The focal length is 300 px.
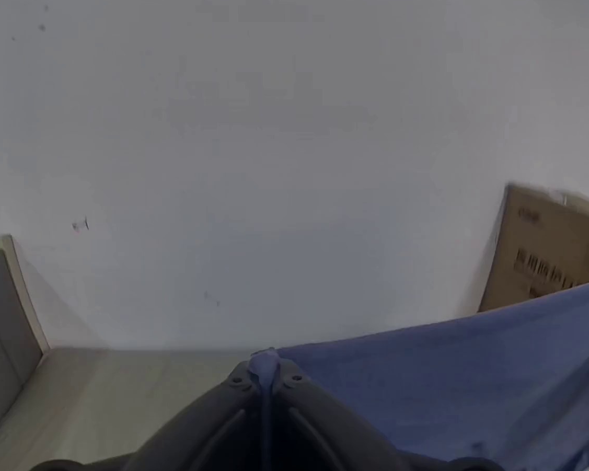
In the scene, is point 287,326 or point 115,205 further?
point 287,326

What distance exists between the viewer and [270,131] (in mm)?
651

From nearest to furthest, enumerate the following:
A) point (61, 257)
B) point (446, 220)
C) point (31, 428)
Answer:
point (31, 428) → point (61, 257) → point (446, 220)

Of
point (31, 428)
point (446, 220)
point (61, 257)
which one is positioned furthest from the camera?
point (446, 220)

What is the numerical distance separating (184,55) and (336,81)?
355 mm

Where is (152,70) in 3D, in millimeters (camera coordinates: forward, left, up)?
(554, 312, 378)

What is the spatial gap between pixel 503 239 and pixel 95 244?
1.239 meters

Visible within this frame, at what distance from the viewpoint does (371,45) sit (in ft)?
2.030

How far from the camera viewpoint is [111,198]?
24.65 inches

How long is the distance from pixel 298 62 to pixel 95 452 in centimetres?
96.9

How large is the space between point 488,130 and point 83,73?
43.35 inches

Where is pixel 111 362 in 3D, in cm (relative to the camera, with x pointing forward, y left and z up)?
(68.4, 51.4, -36.4)

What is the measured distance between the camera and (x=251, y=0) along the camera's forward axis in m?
0.542

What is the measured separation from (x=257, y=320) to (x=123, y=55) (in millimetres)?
770

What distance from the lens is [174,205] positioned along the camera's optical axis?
0.663m

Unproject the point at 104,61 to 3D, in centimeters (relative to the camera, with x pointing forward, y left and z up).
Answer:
(52.0, 43.0, 41.3)

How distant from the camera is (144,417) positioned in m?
0.532

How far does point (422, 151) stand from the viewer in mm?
727

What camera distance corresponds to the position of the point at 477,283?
921 mm

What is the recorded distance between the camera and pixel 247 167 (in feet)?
2.188

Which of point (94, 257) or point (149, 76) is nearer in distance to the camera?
point (149, 76)

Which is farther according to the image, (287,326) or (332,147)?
(287,326)

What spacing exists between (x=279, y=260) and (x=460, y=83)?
27.77 inches
